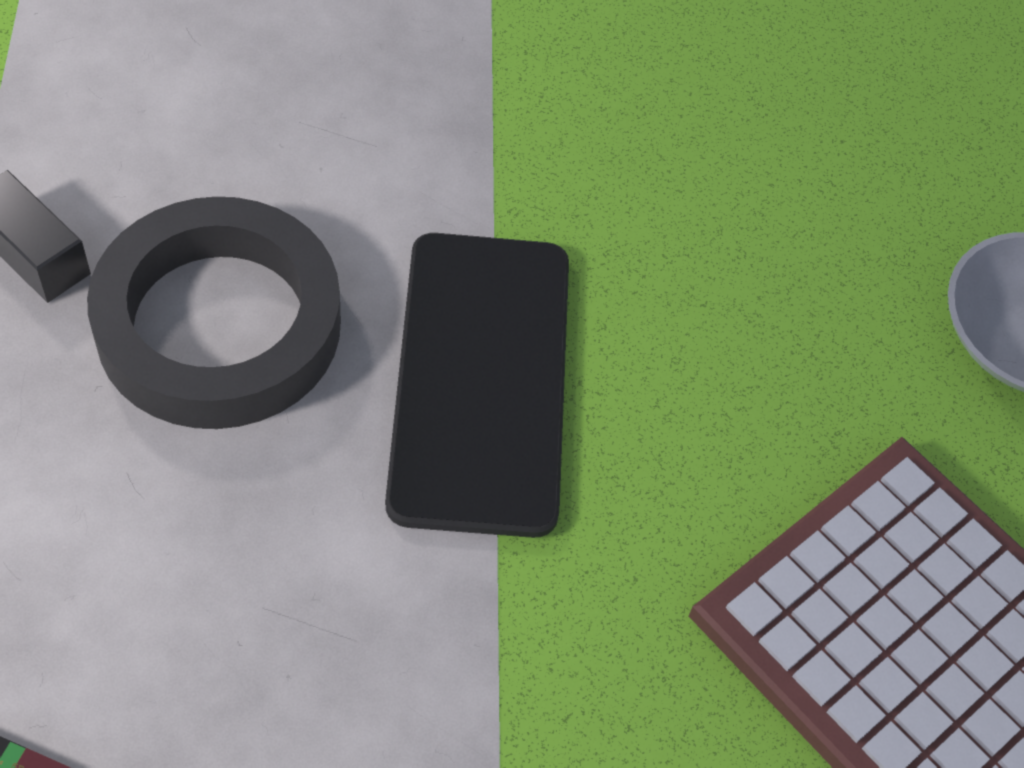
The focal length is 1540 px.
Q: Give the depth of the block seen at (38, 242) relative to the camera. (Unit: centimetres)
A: 68.3 centimetres
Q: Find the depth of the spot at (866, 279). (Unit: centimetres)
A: 74.1 centimetres
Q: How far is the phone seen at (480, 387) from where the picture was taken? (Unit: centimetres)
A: 68.2 centimetres
